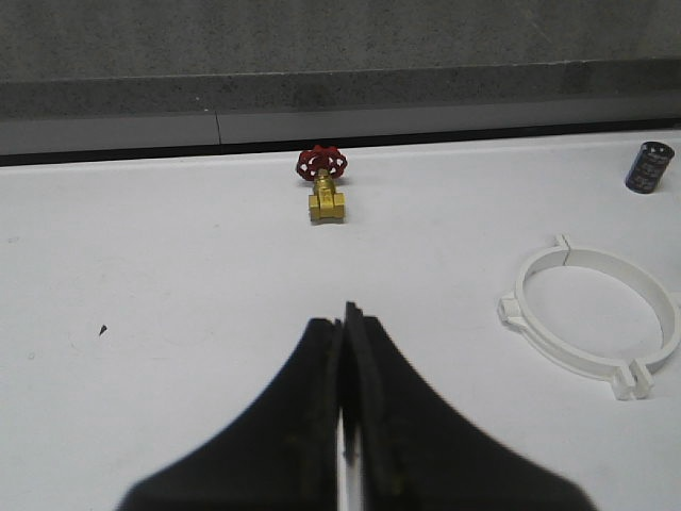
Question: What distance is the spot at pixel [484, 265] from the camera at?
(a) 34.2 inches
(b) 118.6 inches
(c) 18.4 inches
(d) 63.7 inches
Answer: (c)

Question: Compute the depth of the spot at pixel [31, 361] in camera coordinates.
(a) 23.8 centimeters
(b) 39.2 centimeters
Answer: (b)

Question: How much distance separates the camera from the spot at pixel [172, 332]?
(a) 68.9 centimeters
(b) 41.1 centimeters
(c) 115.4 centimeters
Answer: (b)

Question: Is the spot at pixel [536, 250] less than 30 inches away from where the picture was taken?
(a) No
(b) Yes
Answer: (b)

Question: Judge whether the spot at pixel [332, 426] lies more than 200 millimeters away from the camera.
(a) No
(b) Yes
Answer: (a)

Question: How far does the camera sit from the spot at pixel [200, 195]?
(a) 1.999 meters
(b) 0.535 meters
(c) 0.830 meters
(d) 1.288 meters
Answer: (b)

